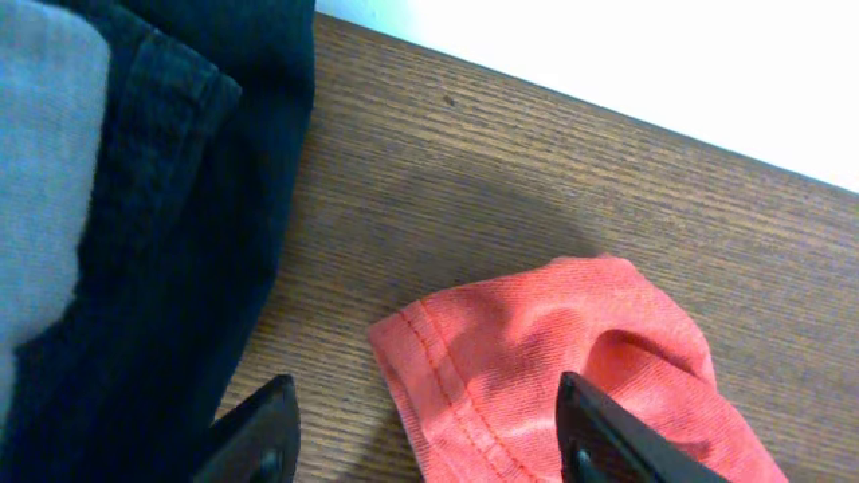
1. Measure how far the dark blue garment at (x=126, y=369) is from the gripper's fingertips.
About 2.5 inches.
